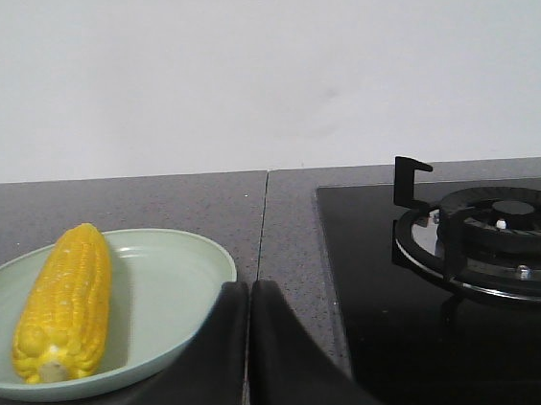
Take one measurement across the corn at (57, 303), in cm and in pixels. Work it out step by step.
True span: about 4.8 cm
Edges: (27, 300), (109, 309)
Span in pixels = sqrt((109 - 27)^2 + (309 - 300)^2) = 82 px
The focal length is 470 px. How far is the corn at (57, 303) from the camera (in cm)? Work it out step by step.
Depth = focal length * true span / span in pixels = 470 * 4.8 / 82 = 27.5 cm
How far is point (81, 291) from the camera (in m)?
0.29
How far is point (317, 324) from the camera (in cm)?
32.0
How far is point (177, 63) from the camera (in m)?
0.62
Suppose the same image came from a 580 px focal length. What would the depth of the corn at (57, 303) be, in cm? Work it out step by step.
Depth = focal length * true span / span in pixels = 580 * 4.8 / 82 = 34.0 cm
